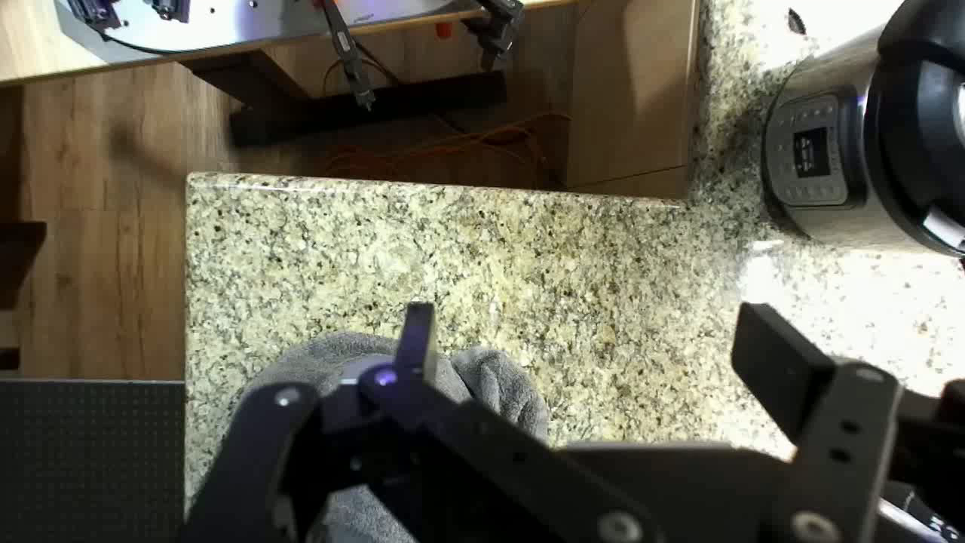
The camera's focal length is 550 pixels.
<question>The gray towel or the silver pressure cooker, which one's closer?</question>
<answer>the silver pressure cooker</answer>
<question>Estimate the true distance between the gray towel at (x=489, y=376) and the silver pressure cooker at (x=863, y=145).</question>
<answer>0.411m</answer>
